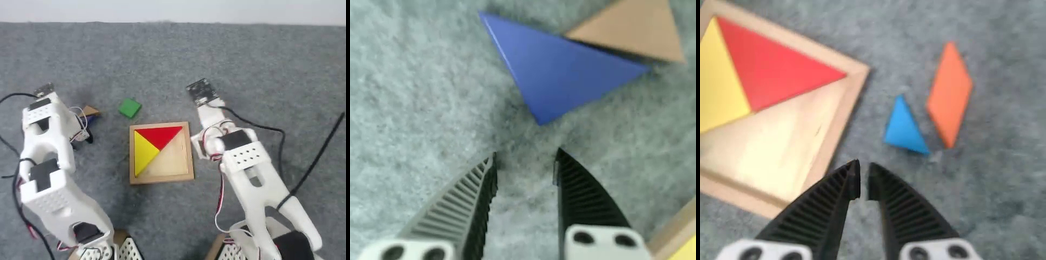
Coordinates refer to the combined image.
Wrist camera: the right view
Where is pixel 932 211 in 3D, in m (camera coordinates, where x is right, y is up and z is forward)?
(0.020, -0.030, 0.091)

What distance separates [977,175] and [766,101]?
0.16m

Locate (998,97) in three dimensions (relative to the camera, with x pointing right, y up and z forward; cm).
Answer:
(9.1, 2.4, 18.4)

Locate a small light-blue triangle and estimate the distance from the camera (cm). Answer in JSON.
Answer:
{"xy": [904, 127], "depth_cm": 17.1}

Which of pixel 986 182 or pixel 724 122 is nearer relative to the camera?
pixel 724 122

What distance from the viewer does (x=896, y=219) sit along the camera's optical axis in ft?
0.29

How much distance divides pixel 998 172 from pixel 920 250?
136 mm

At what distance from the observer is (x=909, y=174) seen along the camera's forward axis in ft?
0.59

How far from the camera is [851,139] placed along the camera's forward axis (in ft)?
0.58

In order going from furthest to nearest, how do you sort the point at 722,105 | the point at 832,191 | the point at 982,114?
the point at 982,114
the point at 722,105
the point at 832,191

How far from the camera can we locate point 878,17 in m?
0.18

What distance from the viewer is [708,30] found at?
0.16 m

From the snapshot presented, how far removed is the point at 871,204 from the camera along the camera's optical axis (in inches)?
7.00

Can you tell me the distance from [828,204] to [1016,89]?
0.17 m

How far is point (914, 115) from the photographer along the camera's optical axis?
0.18 meters

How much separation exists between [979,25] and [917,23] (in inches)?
1.88

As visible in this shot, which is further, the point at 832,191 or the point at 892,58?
the point at 892,58

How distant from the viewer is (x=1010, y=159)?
18.5 cm

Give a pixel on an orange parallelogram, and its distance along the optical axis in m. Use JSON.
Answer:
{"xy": [949, 92], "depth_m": 0.172}
